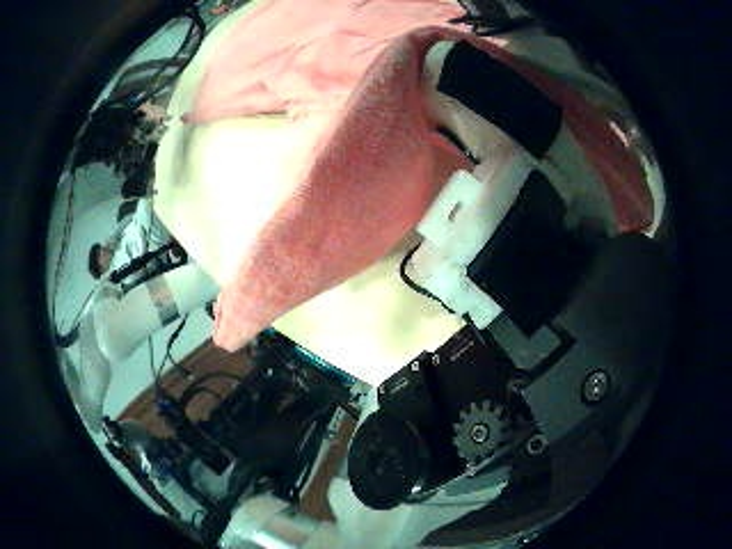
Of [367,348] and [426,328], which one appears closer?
[426,328]

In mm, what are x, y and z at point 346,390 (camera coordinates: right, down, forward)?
(-28, 234, 295)

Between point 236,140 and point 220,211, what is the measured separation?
9.8cm

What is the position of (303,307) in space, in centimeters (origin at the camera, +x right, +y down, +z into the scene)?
(-6.6, 4.3, 19.1)

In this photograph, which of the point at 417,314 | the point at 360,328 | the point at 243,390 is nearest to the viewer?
the point at 417,314

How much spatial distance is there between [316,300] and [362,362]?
9.3 centimetres

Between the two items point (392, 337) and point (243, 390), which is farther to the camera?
point (243, 390)

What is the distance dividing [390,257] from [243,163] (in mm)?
191

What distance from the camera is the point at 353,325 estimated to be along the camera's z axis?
0.571 ft

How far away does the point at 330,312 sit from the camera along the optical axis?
0.178 metres

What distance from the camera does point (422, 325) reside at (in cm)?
14.7

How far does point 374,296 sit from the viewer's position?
153 millimetres

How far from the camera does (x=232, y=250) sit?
205 mm

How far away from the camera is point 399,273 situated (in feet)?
0.450

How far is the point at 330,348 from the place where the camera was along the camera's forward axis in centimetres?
20.1

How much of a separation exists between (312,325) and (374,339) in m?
0.076

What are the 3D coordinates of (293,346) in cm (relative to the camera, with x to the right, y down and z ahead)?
(-13.5, 15.4, 31.7)

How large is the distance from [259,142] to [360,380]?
1.197 feet

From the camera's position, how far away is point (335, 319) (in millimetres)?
179

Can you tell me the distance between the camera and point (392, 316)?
6.07 inches

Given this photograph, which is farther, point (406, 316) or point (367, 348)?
point (367, 348)

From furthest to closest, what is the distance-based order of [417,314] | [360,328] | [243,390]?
[243,390], [360,328], [417,314]

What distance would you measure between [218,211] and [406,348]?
0.297 m
